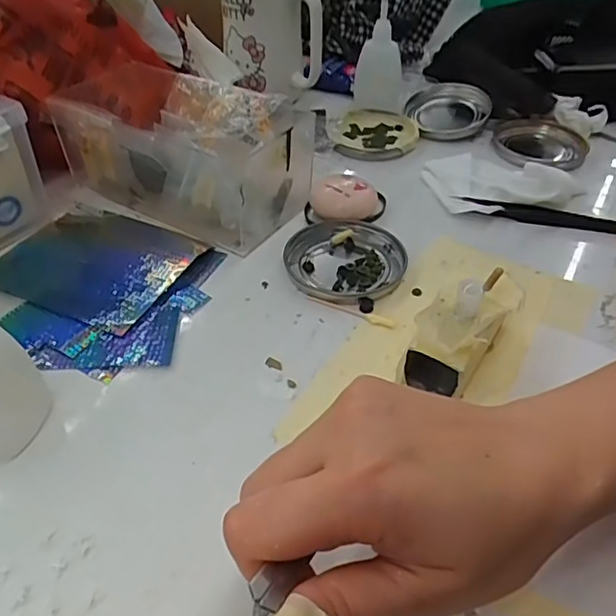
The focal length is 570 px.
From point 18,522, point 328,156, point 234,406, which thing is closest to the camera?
point 18,522

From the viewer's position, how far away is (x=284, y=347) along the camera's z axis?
1.059ft

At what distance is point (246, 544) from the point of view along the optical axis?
169 millimetres

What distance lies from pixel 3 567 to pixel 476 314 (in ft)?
0.80

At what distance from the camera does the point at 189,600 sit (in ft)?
0.74

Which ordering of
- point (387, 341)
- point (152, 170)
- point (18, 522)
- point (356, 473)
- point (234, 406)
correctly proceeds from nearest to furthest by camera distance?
point (356, 473) < point (18, 522) < point (234, 406) < point (387, 341) < point (152, 170)

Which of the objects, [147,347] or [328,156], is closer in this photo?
[147,347]

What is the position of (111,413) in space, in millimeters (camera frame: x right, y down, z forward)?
(-100, 54, 287)

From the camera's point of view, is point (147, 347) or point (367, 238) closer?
point (147, 347)

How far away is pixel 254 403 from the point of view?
0.30 meters

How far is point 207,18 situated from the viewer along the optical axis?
553mm

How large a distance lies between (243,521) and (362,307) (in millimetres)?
193

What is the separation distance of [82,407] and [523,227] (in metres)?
0.32

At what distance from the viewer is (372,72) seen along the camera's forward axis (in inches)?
21.27

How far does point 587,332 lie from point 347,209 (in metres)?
0.17

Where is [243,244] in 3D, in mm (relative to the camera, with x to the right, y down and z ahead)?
(-45, -44, 394)

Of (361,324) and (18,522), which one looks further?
(361,324)

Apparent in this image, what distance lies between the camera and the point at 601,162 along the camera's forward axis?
19.12 inches

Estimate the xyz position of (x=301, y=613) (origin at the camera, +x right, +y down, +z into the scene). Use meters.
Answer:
(-0.002, 0.084, 0.156)

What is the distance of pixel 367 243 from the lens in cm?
39.9

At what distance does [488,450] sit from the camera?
0.19 metres

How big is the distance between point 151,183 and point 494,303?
246 millimetres

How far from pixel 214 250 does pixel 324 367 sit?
0.13m
